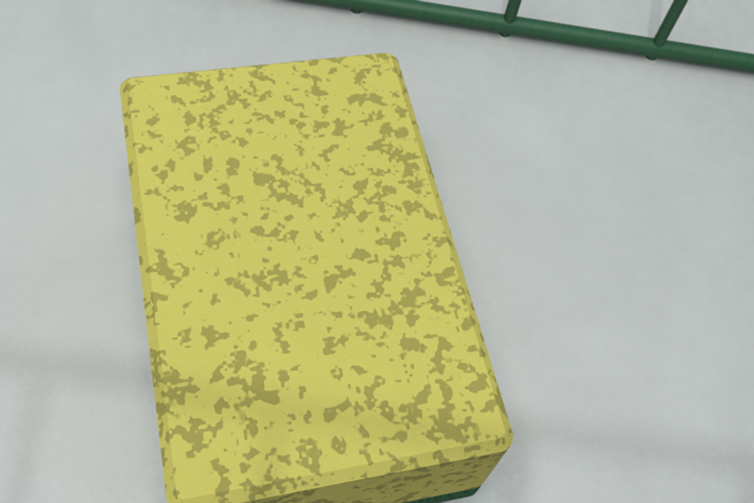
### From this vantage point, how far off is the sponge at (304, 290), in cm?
18.3 centimeters.

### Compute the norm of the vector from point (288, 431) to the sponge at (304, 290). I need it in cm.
Best guess: 3.0 centimeters.

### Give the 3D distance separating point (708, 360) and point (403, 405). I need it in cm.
Roughly 9.3 centimeters in a straight line.

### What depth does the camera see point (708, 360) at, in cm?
22.5 centimeters.

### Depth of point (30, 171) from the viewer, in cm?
23.1 centimeters or so.

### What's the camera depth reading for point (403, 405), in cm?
Maybe 17.3 centimeters.

